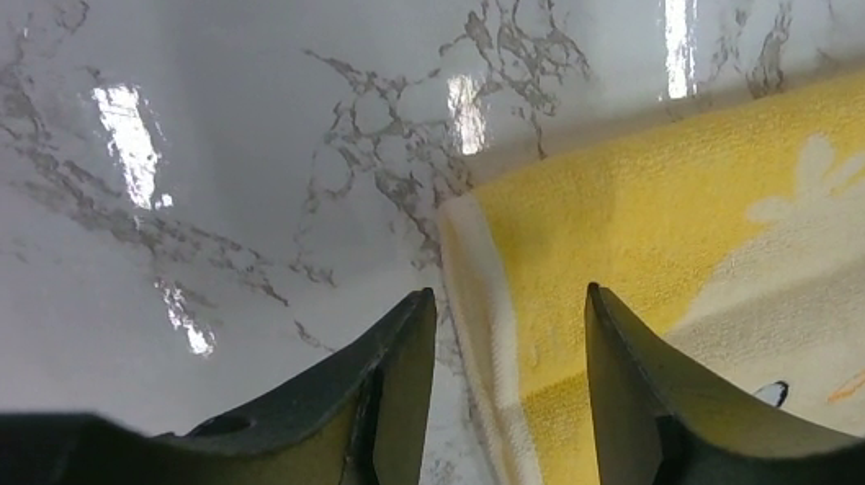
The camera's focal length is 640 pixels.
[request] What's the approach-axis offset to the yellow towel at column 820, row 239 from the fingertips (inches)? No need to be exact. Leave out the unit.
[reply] 2
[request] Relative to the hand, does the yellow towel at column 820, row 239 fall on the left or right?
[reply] right
